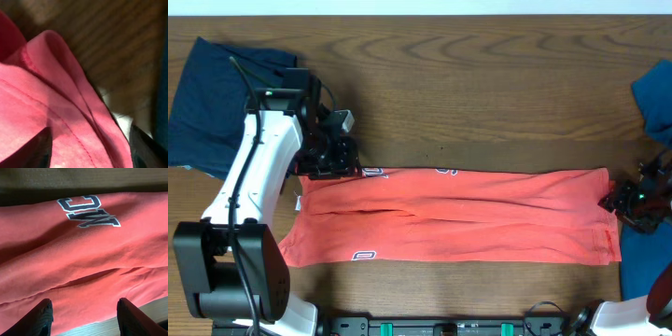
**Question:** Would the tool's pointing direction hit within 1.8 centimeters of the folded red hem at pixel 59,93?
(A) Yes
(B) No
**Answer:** (B) No

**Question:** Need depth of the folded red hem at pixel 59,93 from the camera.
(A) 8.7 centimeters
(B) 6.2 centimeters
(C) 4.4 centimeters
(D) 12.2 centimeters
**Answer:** (A) 8.7 centimeters

